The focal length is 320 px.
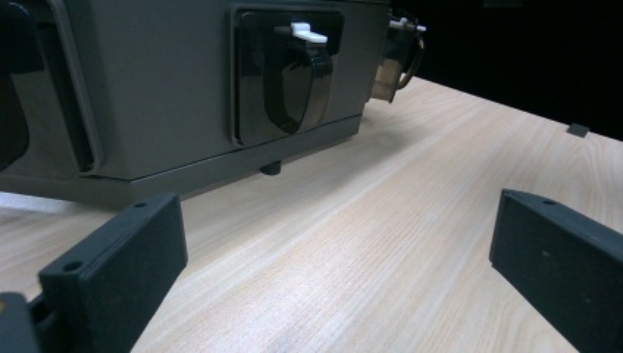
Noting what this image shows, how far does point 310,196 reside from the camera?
0.737 ft

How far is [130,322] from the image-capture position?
6.8 cm

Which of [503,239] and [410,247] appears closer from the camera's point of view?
[503,239]

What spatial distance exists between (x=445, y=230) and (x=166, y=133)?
182 mm

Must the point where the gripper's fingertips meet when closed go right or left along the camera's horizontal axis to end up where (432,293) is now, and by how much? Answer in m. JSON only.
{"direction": "right", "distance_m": 0.054}

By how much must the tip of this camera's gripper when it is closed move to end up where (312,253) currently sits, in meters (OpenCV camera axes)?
(-0.009, 0.037, 0.067)

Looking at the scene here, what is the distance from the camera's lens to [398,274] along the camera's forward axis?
6.88 inches

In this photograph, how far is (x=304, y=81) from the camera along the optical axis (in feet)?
0.612

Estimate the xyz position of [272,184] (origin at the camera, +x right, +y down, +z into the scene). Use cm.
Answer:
(-2.7, 0.6, 23.1)

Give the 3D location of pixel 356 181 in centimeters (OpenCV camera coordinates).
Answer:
(3.6, 0.4, 25.0)

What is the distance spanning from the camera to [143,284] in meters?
0.072

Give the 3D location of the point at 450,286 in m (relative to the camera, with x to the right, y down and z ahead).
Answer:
(0.076, 0.060, 0.172)

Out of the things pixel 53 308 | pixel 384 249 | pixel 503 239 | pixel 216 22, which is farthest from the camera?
pixel 384 249

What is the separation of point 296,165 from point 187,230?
0.340ft

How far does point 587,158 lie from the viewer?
13.75 inches

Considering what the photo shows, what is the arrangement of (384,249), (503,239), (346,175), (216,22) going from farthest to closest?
1. (346,175)
2. (384,249)
3. (216,22)
4. (503,239)

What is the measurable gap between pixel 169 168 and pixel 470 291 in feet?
0.586

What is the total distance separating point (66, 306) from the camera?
55 millimetres

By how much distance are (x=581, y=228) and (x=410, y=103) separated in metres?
0.388

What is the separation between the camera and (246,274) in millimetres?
162

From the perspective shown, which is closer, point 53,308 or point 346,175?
point 53,308

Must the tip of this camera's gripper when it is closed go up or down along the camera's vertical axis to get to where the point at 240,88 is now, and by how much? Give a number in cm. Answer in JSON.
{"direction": "up", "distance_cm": 5.5}

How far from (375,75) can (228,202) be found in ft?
0.546

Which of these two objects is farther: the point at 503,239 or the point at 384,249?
the point at 384,249

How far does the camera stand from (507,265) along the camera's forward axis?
0.090 m

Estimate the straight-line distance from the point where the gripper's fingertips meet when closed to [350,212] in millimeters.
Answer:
106

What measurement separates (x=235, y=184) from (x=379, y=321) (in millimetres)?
130
